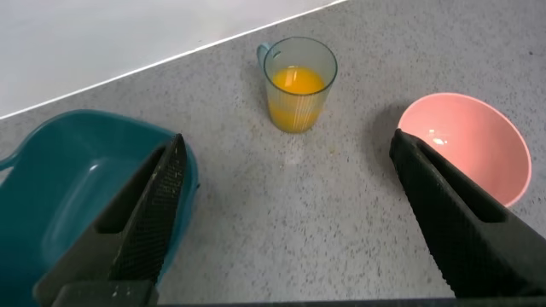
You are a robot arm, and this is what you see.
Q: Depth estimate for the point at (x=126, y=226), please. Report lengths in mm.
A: 74 mm
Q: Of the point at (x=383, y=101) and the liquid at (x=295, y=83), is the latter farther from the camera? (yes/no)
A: No
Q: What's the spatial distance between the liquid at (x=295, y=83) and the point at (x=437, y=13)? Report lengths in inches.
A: 13.2 in
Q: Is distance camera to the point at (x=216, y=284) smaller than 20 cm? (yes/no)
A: No
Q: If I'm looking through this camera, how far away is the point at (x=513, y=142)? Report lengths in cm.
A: 31.8 cm
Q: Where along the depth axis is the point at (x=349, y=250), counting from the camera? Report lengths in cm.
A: 33.5 cm
